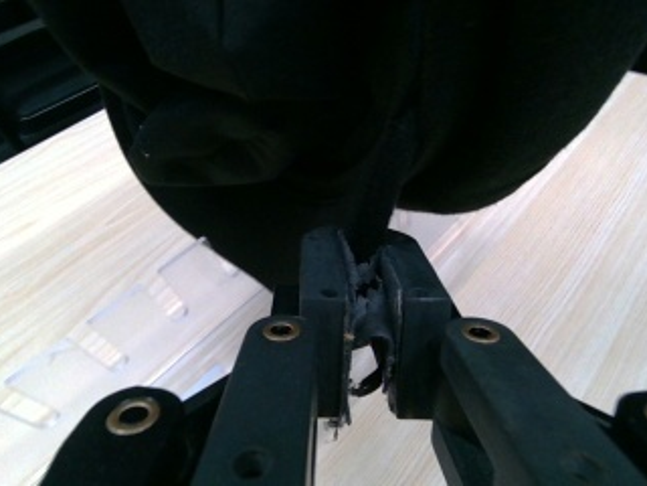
> How much farther into the scene does the spot at pixel (x=623, y=223) lie than the spot at pixel (x=259, y=357)?
A. 52 millimetres B. 109 millimetres C. 226 millimetres
C. 226 millimetres
> How much farther into the scene does the spot at pixel (x=180, y=349) lie than the spot at pixel (x=409, y=440)?
A. 34 millimetres B. 72 millimetres
A. 34 millimetres
> How much farther into the scene does the spot at pixel (x=637, y=252) lie than the spot at pixel (x=156, y=304)?
A. 178 millimetres B. 32 millimetres C. 57 millimetres D. 101 millimetres
C. 57 millimetres
> If I'm looking through this camera, how far away is the spot at pixel (x=377, y=450)?
A. 119 millimetres B. 213 millimetres
B. 213 millimetres
> what's the real distance the spot at pixel (x=156, y=304) to the spot at pixel (x=637, y=252)
A. 145 millimetres B. 577 millimetres C. 289 millimetres D. 72 millimetres
C. 289 millimetres
> Tell me the distance between the spot at pixel (x=180, y=349) and the spot at pixel (x=409, y=440).
A. 289 millimetres B. 61 millimetres C. 28 millimetres D. 133 millimetres
D. 133 millimetres
> From the spot at pixel (x=377, y=450), how far is the spot at pixel (x=623, y=223)?
A. 223 millimetres B. 952 millimetres C. 461 millimetres
A. 223 millimetres
